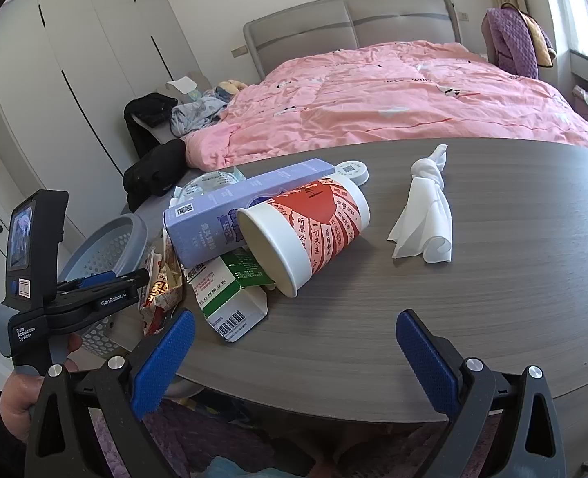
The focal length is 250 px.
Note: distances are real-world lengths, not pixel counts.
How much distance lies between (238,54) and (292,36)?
64.5 cm

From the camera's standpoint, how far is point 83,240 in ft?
3.728

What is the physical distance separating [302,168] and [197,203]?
94 millimetres

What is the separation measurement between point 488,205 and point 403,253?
10.6 cm

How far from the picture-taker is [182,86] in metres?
1.623

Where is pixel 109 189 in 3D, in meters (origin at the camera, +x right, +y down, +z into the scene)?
(-1.220, -0.328, 1.313)

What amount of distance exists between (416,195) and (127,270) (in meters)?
0.331

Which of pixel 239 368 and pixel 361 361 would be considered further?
pixel 239 368

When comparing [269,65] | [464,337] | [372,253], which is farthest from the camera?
[269,65]

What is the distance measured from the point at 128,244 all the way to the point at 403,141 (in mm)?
393

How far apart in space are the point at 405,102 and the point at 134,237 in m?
0.700

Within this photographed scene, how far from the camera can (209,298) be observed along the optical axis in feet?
0.572

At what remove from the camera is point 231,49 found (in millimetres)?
1926

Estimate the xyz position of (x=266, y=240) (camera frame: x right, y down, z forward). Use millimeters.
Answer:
(-17, 1, 155)

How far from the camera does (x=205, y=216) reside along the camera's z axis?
178 mm

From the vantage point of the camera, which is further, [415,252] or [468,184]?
[468,184]

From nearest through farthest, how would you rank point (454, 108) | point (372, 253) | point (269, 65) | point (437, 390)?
1. point (437, 390)
2. point (372, 253)
3. point (454, 108)
4. point (269, 65)

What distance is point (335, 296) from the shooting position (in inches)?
6.91

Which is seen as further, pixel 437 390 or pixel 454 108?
pixel 454 108

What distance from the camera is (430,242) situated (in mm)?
155

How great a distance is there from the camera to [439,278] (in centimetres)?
15.5

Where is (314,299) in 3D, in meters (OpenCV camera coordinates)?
(0.015, 0.044, 0.180)

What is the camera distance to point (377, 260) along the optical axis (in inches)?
7.26
